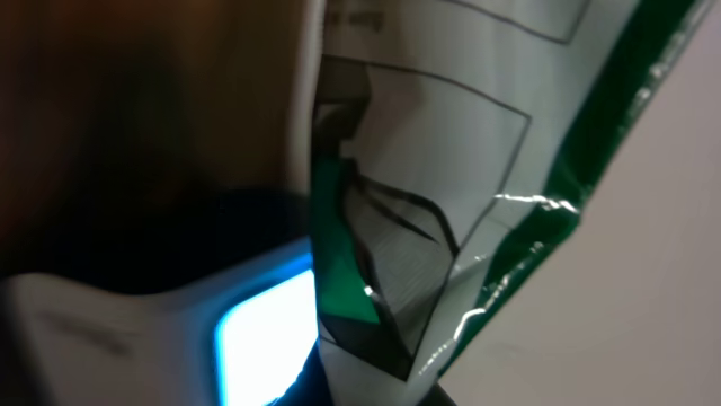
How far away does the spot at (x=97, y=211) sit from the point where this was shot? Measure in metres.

It's 0.136 m away.

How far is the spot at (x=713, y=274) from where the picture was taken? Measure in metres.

Roughly 0.164 m from the viewpoint.

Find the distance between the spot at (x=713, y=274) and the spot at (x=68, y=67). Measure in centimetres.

I get 26.8 cm.

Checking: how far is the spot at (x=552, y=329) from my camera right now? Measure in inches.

Somewhere near 7.8 in.

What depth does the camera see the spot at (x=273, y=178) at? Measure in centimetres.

The camera is 23.3 cm from the spot at (x=273, y=178).

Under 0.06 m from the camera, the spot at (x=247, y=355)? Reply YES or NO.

NO

